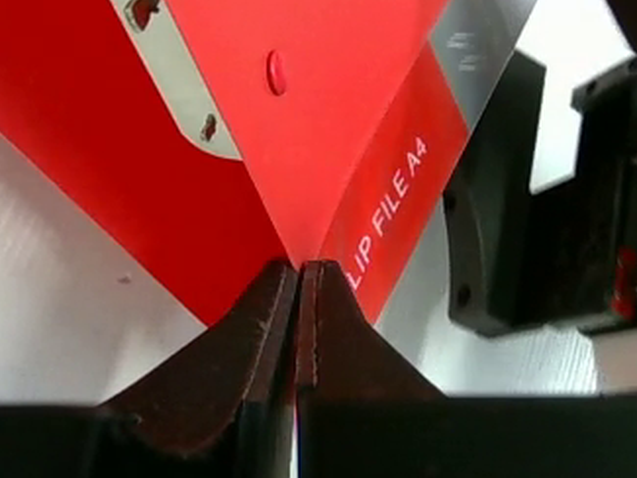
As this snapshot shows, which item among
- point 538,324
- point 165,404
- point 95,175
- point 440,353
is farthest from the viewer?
point 440,353

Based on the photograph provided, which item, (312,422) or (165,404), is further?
(165,404)

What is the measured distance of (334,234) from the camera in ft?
0.505

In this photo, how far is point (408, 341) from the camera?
27.7 centimetres

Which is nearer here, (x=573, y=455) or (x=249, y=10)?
(x=573, y=455)

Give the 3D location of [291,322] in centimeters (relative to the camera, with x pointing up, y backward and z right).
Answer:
(-1.2, -11.1, -0.4)

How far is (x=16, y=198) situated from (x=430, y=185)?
0.323 feet

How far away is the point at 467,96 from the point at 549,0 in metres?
0.149

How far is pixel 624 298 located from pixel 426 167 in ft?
0.229

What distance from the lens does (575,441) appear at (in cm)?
3.1

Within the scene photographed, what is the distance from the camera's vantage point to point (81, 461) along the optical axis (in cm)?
3.5

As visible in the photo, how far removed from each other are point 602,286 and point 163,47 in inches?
5.63

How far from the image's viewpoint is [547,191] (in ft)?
0.809

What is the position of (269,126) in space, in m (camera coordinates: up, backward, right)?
(0.021, -0.137, -0.009)

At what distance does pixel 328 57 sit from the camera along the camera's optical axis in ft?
0.486

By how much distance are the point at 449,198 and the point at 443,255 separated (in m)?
0.049

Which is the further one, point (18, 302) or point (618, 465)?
point (18, 302)

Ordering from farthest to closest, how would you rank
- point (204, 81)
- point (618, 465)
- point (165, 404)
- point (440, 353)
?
point (440, 353), point (204, 81), point (165, 404), point (618, 465)

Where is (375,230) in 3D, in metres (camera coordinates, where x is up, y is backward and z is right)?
(0.003, -0.167, 0.013)

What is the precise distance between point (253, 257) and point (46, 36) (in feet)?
0.208

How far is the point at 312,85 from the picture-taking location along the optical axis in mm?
145

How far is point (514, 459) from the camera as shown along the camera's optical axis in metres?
0.031

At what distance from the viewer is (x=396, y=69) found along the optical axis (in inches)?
6.53
